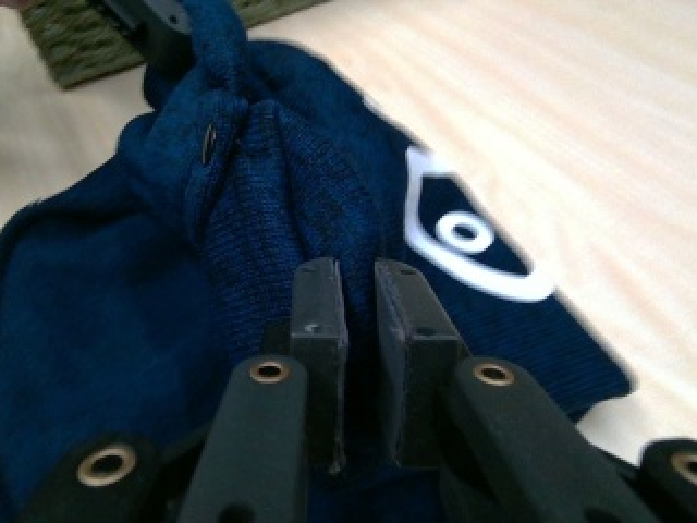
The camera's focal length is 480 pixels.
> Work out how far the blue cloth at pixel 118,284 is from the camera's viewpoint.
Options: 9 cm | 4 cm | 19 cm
19 cm
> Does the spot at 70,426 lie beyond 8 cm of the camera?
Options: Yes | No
Yes
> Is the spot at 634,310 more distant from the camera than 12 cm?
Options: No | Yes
Yes
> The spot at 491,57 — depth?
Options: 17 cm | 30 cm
30 cm
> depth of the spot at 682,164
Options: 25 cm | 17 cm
25 cm
